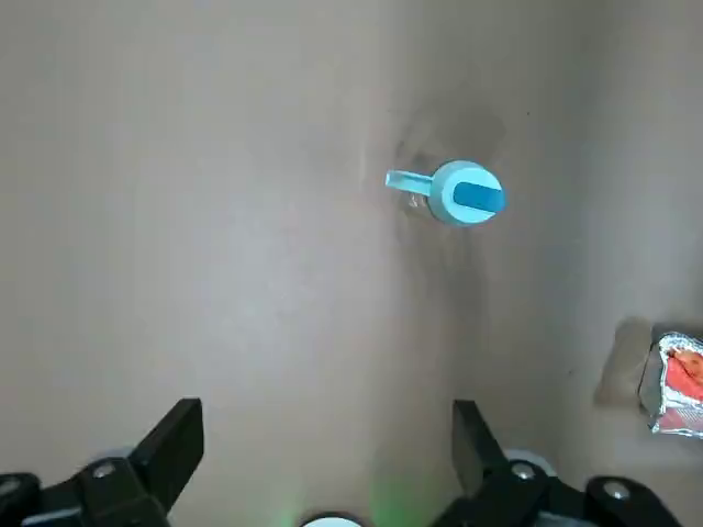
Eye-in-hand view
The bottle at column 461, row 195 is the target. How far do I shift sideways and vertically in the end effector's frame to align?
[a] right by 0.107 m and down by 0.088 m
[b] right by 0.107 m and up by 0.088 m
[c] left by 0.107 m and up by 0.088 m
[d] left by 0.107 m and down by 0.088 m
b
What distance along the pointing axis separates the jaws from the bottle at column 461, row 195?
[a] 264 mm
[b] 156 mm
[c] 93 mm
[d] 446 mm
a
